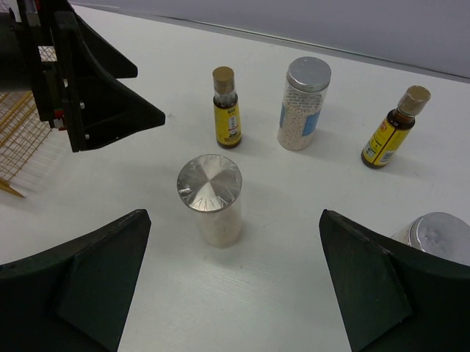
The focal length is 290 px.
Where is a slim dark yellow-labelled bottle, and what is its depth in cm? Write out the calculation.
Pixel: (397, 125)
Endpoints: (384, 119), (407, 134)
Size in pixels = √((407 - 384)² + (134 - 119)²) = 27 px
Physical size ≈ 3.6 cm
Depth = focal length × physical size / size in pixels = 290 × 3.6 / 27 = 38.7 cm
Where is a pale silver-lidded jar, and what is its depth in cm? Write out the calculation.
Pixel: (209, 180)
Endpoints: (183, 200), (239, 200)
Size in pixels = 239 - 183 = 56 px
Physical size ≈ 5.8 cm
Depth = focal length × physical size / size in pixels = 290 × 5.8 / 56 = 30.0 cm
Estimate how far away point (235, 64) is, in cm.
60.3
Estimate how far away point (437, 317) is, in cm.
6.1
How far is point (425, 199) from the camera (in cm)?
43.9
